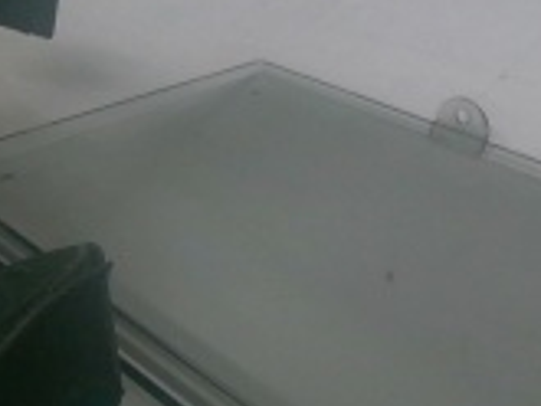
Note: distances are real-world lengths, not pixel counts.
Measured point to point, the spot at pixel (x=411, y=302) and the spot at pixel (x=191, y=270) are 0.066 m apart.
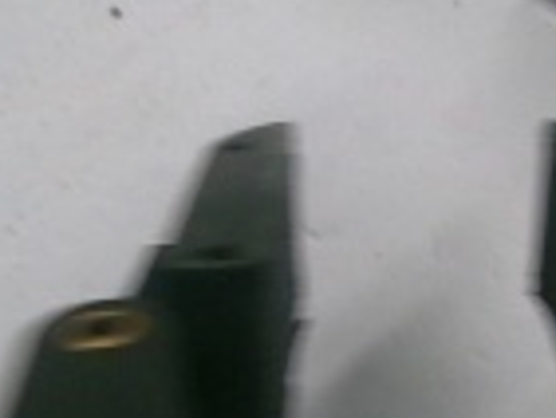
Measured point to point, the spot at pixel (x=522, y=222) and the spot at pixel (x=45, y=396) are 0.088 m apart.
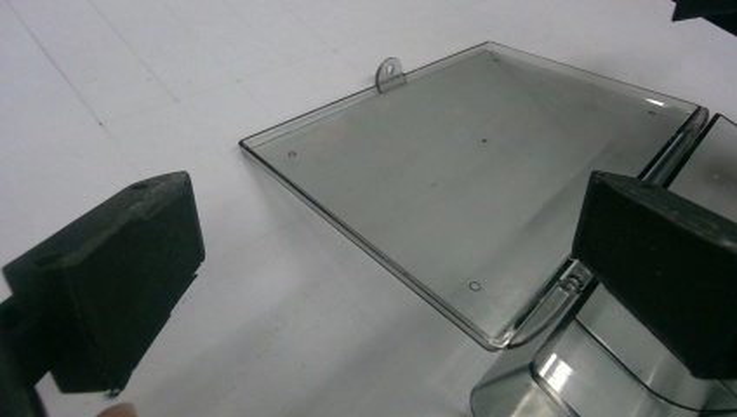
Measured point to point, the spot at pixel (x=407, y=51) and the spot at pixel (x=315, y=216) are 0.135 m apart.
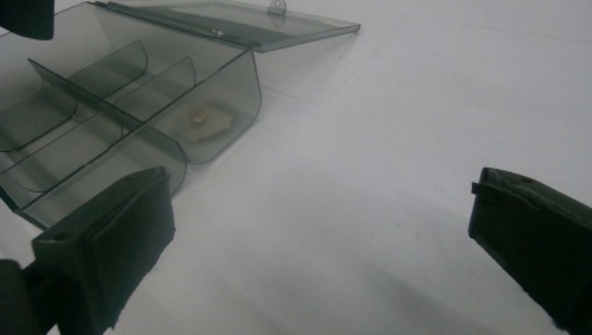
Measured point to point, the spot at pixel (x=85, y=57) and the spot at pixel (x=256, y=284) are 0.257 m apart.
